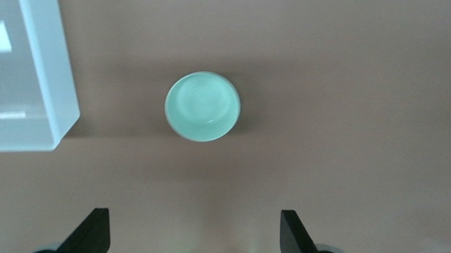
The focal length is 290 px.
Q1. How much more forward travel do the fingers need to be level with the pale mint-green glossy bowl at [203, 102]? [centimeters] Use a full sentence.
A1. In the gripper's forward direction, the gap from the tips to the pale mint-green glossy bowl at [203, 102] measures 35.7 cm.

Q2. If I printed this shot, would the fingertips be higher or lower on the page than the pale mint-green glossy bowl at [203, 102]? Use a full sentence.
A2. In the shot, the fingertips appear lower than the pale mint-green glossy bowl at [203, 102].

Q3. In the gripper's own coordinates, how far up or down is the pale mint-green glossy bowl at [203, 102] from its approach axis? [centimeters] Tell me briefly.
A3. Go 3.6 cm up.

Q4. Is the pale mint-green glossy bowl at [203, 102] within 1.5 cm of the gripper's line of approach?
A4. nope

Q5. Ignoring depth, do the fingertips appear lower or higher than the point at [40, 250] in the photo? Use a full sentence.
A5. The fingertips are higher in the photo.

